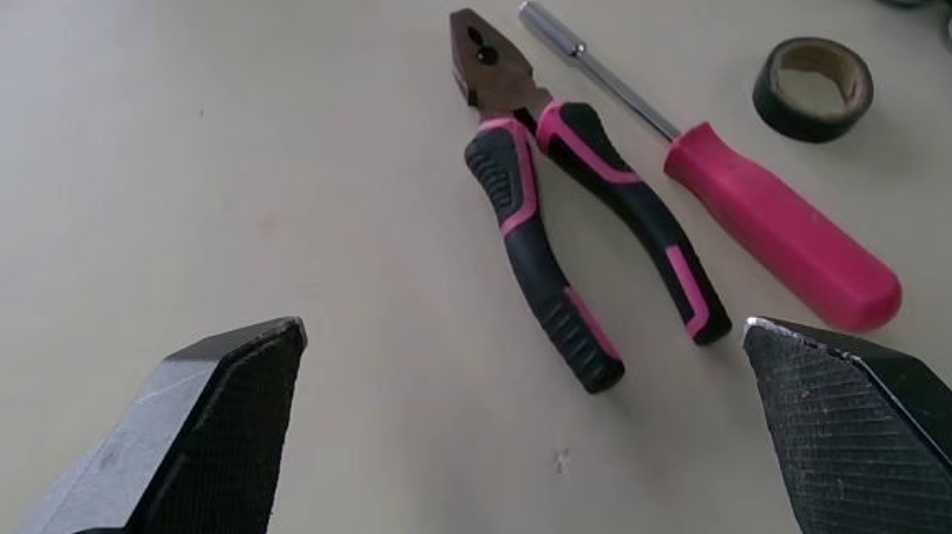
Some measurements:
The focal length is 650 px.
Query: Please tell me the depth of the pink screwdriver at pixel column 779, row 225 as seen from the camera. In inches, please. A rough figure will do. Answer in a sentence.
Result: The depth of the pink screwdriver at pixel column 779, row 225 is 8in.
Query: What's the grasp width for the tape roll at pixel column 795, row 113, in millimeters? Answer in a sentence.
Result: The breadth of the tape roll at pixel column 795, row 113 is about 39mm.
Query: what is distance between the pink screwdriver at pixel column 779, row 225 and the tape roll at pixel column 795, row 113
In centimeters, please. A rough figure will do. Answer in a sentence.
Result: The Euclidean distance from the pink screwdriver at pixel column 779, row 225 to the tape roll at pixel column 795, row 113 measures 6cm.
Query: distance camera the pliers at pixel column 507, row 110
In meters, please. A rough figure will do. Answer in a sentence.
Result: From the viewpoint of this photo, the pliers at pixel column 507, row 110 is 0.23m away.
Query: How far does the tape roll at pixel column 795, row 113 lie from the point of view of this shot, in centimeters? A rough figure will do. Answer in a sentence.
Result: The tape roll at pixel column 795, row 113 sits 24cm from the camera.
